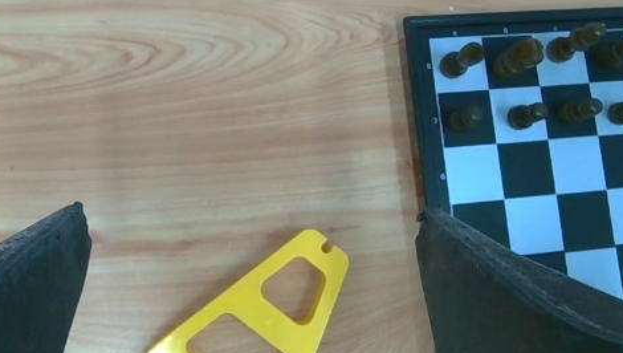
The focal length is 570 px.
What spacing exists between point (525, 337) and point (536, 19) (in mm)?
341

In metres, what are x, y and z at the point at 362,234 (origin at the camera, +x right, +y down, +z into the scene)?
(0.032, 0.037, 0.375)

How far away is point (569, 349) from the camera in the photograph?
0.272 ft

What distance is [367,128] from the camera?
38.2 centimetres

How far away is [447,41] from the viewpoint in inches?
14.80

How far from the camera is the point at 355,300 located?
37.1 centimetres

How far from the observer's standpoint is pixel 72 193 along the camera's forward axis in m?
0.340

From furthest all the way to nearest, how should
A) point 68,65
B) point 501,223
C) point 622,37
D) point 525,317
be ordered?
point 622,37, point 501,223, point 68,65, point 525,317

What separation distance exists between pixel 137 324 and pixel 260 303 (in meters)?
0.076

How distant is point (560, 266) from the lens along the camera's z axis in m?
0.378

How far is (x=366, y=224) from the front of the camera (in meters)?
0.376

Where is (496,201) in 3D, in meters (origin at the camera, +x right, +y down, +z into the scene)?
(0.115, 0.015, 0.373)

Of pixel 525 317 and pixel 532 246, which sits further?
pixel 532 246

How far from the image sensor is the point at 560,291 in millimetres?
97

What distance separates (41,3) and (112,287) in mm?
184

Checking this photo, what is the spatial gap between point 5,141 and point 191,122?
0.114 metres

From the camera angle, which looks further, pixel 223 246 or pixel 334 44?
pixel 334 44

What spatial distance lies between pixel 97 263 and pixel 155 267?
0.035 metres

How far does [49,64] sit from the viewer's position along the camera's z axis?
1.125ft

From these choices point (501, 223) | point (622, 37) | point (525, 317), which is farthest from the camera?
point (622, 37)

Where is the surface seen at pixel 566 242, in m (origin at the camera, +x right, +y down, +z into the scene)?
(0.160, 0.041, 0.380)

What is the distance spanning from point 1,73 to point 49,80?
2.9 cm
